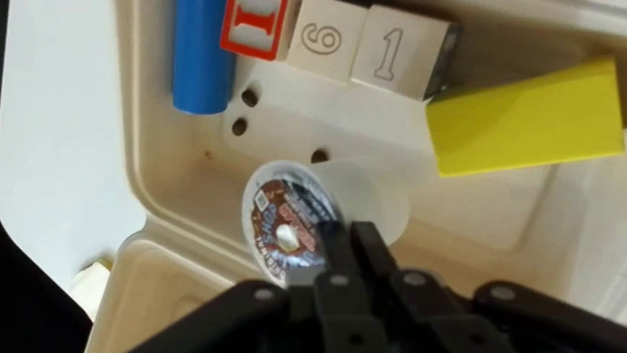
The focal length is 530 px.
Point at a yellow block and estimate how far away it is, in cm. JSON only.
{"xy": [529, 118], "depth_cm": 18.6}
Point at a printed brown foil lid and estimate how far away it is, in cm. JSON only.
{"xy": [279, 220], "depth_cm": 17.1}
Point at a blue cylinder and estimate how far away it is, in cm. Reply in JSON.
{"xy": [202, 50], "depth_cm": 26.2}
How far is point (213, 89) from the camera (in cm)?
27.3
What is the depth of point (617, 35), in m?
0.171
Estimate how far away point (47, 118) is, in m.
0.393
